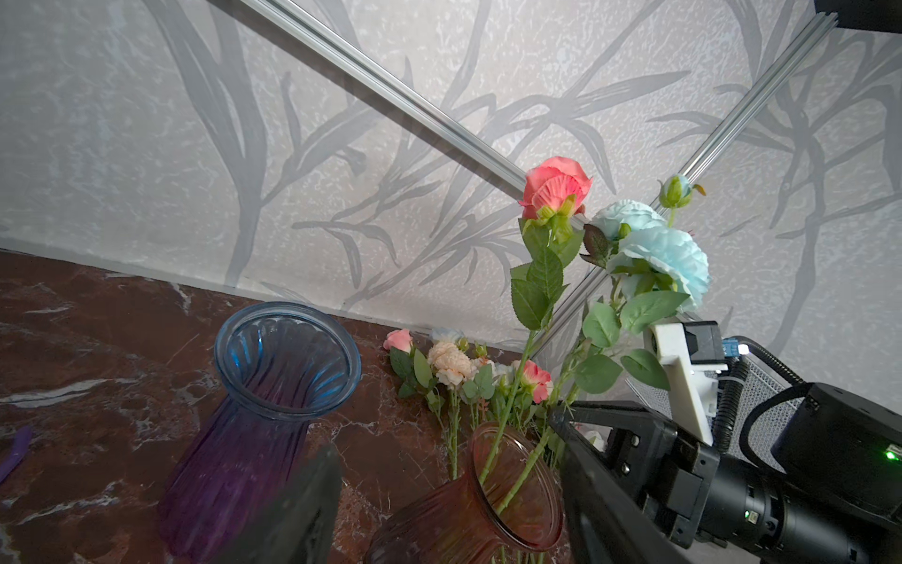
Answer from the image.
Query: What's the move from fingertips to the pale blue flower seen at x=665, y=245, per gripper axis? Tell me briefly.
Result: 16.7 centimetres to the right, 0.0 centimetres up and 16.7 centimetres forward.
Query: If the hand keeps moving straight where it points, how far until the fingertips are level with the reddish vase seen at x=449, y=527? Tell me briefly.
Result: About 9.5 centimetres along the axis.
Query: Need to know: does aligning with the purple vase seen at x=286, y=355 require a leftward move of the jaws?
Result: Yes
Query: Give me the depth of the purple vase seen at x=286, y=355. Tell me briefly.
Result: Estimated at 27.0 centimetres.
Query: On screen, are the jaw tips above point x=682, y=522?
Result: Yes.
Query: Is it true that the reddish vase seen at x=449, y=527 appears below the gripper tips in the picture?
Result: Yes.
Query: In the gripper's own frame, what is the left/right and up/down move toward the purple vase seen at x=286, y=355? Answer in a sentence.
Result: It's 13.9 centimetres to the left and 8.8 centimetres down in the gripper's frame.
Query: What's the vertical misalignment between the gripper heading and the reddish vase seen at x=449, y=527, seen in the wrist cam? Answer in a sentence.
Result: Go 22.1 centimetres down.
